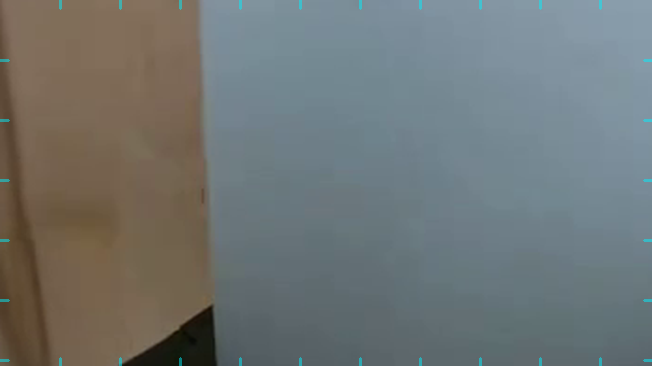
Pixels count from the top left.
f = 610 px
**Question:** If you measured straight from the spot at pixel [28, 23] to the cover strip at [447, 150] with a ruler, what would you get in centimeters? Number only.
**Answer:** 9.0

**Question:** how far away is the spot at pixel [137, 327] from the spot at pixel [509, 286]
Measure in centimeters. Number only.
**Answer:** 8.7

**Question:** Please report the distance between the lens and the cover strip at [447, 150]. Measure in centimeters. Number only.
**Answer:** 5.9

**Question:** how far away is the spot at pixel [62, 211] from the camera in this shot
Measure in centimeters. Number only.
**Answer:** 12.0

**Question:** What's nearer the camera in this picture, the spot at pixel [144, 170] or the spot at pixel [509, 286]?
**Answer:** spot at pixel [509, 286]

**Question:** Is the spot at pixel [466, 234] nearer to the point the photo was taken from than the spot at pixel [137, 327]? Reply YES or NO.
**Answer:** YES

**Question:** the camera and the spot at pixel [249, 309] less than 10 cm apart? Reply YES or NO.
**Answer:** YES

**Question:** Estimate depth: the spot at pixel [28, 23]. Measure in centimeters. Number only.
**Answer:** 11.4

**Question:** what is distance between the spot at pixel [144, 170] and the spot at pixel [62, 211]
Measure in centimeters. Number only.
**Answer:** 1.7

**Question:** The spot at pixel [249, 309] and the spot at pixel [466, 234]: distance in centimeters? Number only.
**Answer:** 2.3

